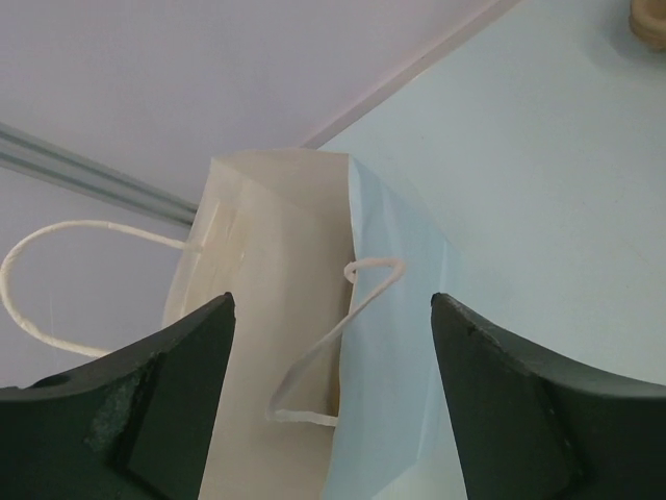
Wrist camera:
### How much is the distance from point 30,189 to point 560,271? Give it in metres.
0.560 meters

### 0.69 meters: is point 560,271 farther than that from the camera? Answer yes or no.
No

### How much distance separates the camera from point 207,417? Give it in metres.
0.116 meters

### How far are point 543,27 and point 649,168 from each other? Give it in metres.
0.204 meters

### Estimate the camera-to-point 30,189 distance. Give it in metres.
0.436 meters

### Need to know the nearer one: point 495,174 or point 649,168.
Point 649,168

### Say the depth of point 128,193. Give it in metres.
0.541 meters

